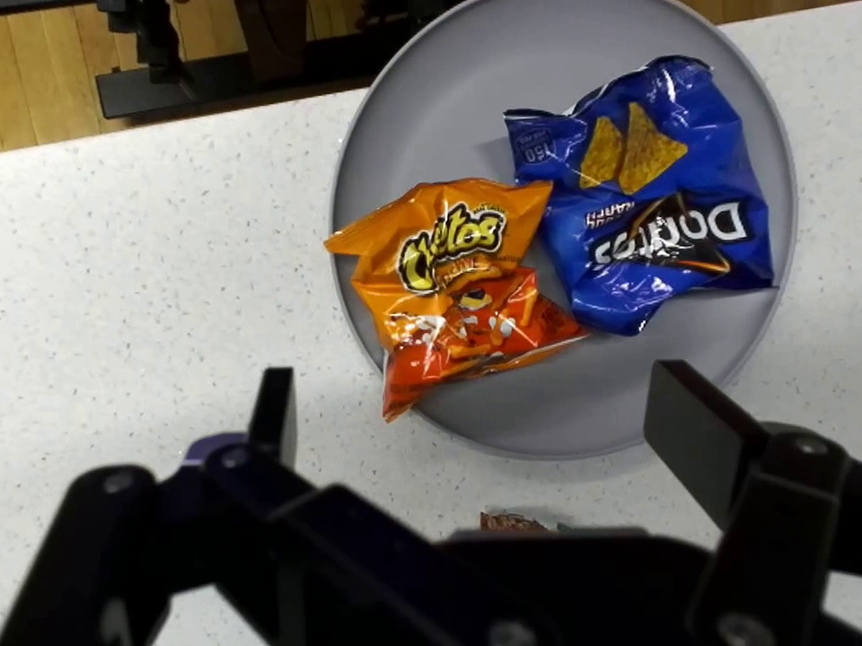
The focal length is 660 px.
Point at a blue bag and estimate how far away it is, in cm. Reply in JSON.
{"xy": [652, 231], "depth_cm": 34.4}
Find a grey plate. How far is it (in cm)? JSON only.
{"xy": [512, 52], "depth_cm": 36.2}
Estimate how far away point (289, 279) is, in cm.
37.4
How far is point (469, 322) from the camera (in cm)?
33.4
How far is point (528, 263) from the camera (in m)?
0.38
